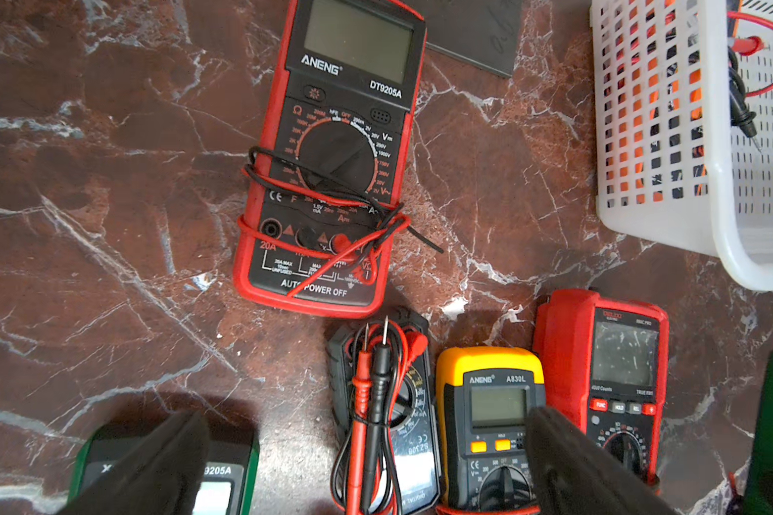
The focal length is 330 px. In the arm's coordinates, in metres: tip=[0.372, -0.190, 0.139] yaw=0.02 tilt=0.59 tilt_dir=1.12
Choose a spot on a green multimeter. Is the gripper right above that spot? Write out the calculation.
Green multimeter: at (223, 496)
Going straight down, the gripper lands at: (308, 330)
Offset right in the picture ≈ -0.047 m
Offset up in the picture ≈ -0.075 m
Picture right, in the arm's axes = (cos(yaw), sin(yaw)) = (cos(0.02), sin(0.02)) = (1.000, 0.020)
Picture up, in the arm's axes = (-sin(yaw), cos(yaw)) = (-0.020, 1.000)
Move = offset right · picture right + offset up · picture up = -0.047 · (1.000, 0.020) + (-0.075) · (-0.020, 1.000) = (-0.045, -0.076) m
Target = tip + move = (0.372, -0.190) + (-0.045, -0.076) = (0.327, -0.266) m
Distance to move = √((-0.045)² + (-0.076)²) = 0.088 m
Lined up (within 0.02 m)? 0.088 ≥ 0.02, so no
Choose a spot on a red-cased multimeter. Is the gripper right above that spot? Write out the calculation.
Red-cased multimeter: at (600, 344)
Going straight down, the gripper lands at: (308, 330)
Offset right in the picture ≈ 0.189 m
Offset up in the picture ≈ -0.012 m
Picture right, in the arm's axes = (cos(yaw), sin(yaw)) = (cos(0.02), sin(0.02)) = (1.000, 0.020)
Picture up, in the arm's axes = (-sin(yaw), cos(yaw)) = (-0.020, 1.000)
Move = offset right · picture right + offset up · picture up = 0.189 · (1.000, 0.020) + (-0.012) · (-0.020, 1.000) = (0.189, -0.008) m
Target = tip + move = (0.372, -0.190) + (0.189, -0.008) = (0.561, -0.198) m
Distance to move = √(0.189² + (-0.008)²) = 0.189 m
Lined up (within 0.02 m)? 0.189 ≥ 0.02, so no
